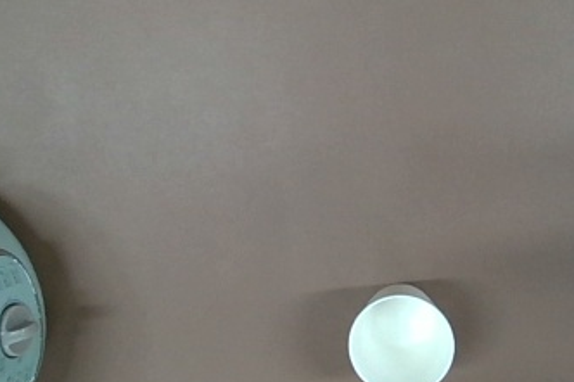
Give your best guess for how wide the white cup is. 3.0 inches.
Find the distance between the white cup and the camera. 20.2 inches.
